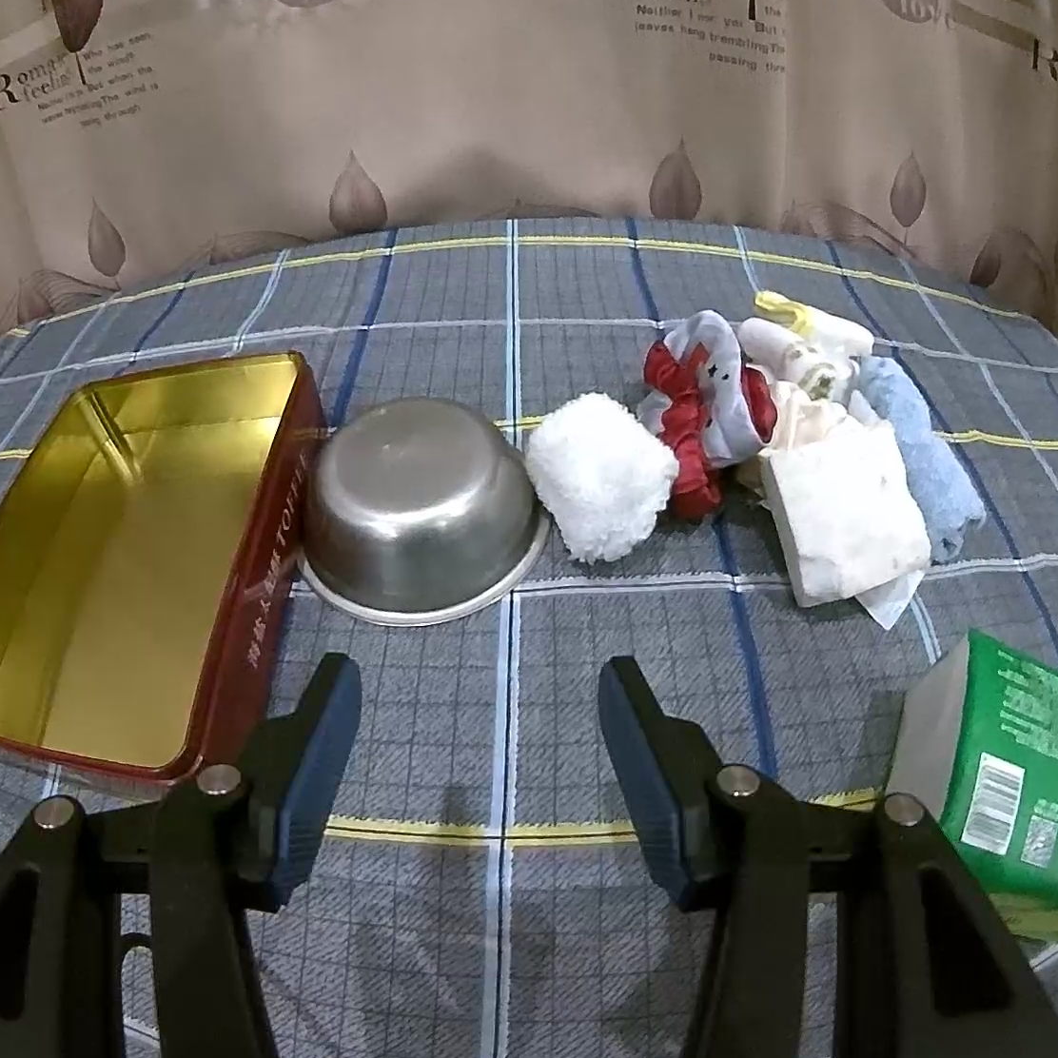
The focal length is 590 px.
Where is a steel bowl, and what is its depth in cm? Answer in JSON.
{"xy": [426, 519], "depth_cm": 24.1}
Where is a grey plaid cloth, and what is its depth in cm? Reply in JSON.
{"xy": [479, 928], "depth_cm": 16.5}
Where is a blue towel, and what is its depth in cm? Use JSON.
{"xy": [950, 502], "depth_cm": 21.6}
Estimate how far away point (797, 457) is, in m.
0.230
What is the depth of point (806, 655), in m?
0.223
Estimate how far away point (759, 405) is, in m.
0.236
